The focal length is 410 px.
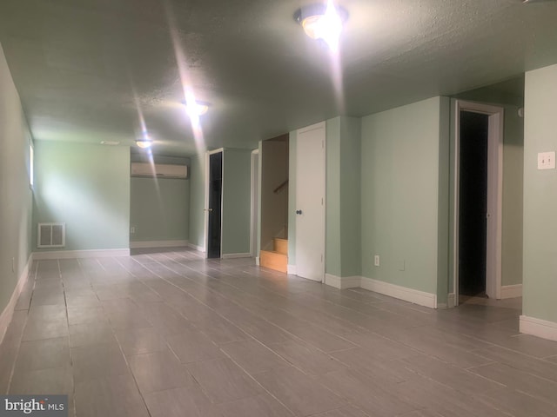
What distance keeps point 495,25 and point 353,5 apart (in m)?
0.87

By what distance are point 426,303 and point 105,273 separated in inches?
168

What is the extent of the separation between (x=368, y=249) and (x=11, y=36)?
387 cm

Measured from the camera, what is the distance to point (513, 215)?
4414 mm

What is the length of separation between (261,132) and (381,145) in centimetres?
204

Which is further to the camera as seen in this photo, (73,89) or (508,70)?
(73,89)

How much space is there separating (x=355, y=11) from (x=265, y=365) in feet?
6.88

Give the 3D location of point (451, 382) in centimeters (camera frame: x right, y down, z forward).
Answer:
(95, 96, 226)

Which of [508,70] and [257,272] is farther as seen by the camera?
[257,272]

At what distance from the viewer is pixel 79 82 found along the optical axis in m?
3.57

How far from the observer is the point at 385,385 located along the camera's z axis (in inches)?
87.4

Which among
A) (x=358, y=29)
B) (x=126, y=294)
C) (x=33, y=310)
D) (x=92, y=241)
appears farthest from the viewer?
(x=92, y=241)

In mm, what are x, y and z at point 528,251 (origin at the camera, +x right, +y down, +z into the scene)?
(1921, 331, 3148)

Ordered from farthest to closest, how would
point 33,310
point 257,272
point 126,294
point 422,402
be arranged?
point 257,272 > point 126,294 > point 33,310 > point 422,402

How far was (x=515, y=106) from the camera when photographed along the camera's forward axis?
14.5 feet

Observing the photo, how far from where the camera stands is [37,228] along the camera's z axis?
23.1 ft

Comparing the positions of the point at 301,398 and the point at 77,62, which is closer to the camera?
the point at 301,398

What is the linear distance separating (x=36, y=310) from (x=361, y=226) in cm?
350

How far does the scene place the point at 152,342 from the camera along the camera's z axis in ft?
9.40

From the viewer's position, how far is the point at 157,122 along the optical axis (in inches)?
213

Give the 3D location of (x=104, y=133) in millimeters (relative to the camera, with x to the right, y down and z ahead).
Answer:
(-2660, -1148, 6254)

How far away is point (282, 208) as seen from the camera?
23.2 feet

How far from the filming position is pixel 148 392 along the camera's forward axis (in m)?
2.10
